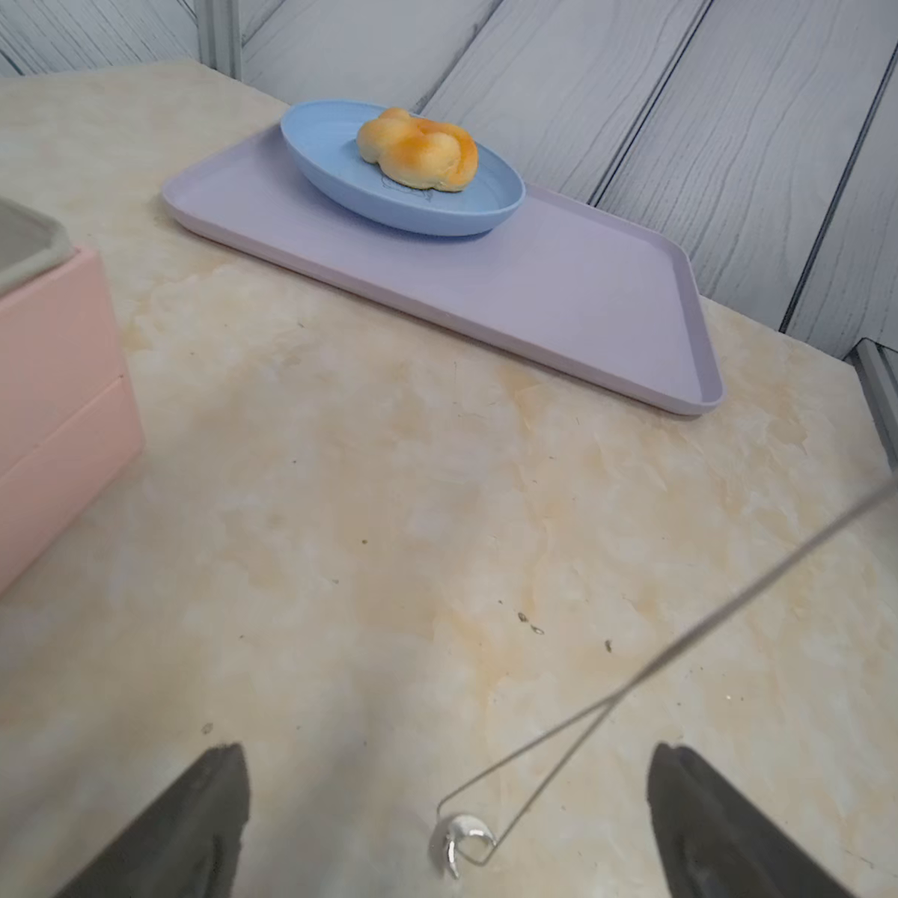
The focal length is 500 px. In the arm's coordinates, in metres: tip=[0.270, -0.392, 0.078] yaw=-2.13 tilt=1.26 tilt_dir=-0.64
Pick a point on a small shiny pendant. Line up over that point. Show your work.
Small shiny pendant: pixel (463, 835)
Going straight down, the gripper lands at: (376, 833)
Offset right in the picture ≈ 0.025 m
Offset up in the picture ≈ 0.000 m
Picture right, in the arm's axes = (cos(yaw), sin(yaw)) = (cos(-2.13), sin(-2.13)) = (-0.531, -0.848)
Picture up, in the arm's axes = (-sin(yaw), cos(yaw)) = (0.848, -0.531)
Move = offset right × picture right + offset up × picture up = 0.025 × (-0.531, -0.848) + 0.000 × (0.848, -0.531) = (-0.013, -0.021) m
Goal = tip + move = (0.270, -0.392) + (-0.013, -0.021) = (0.257, -0.413) m
Distance to move = √((-0.013)² + (-0.021)²) = 0.025 m
Lined up already (within 0.02 m)? 0.025 ≥ 0.02, so no
